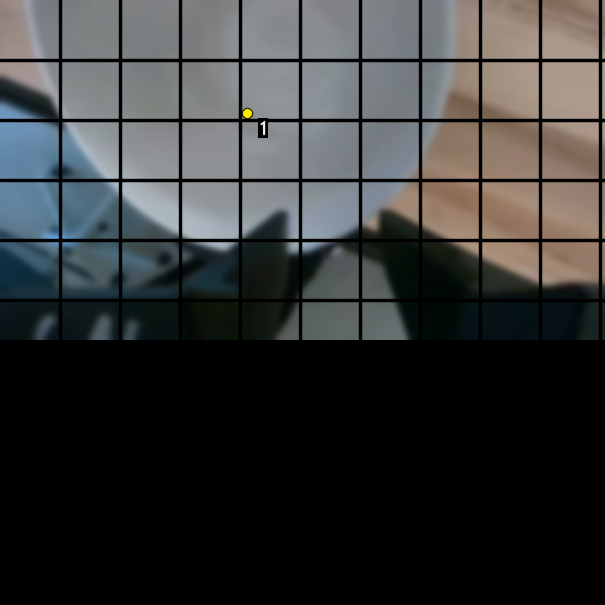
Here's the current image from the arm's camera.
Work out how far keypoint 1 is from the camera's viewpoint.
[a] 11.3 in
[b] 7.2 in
[b]
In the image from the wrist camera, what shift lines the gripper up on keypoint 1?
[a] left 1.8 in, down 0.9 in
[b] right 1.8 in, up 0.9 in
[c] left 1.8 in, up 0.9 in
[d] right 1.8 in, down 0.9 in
[c]
